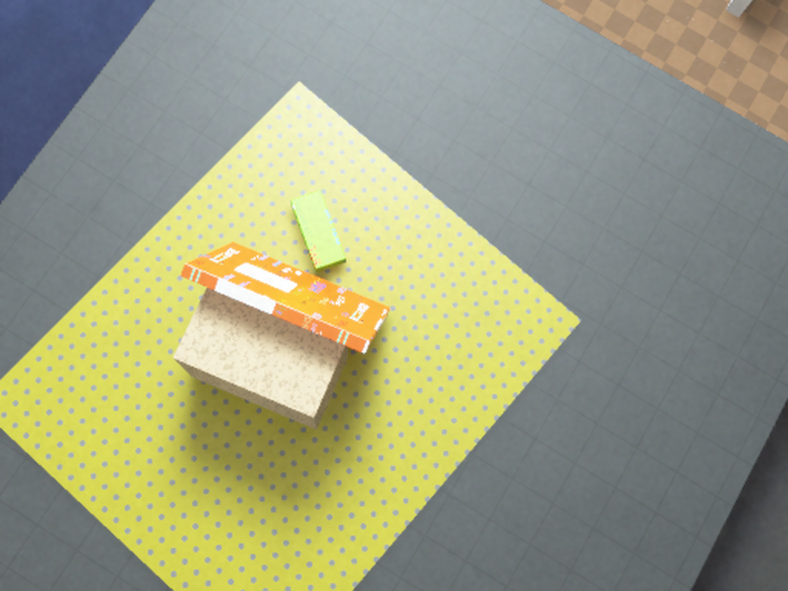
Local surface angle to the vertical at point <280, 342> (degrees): 90°
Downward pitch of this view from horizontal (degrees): 76°
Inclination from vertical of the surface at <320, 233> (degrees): 90°
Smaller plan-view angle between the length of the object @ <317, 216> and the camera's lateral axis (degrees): 70°
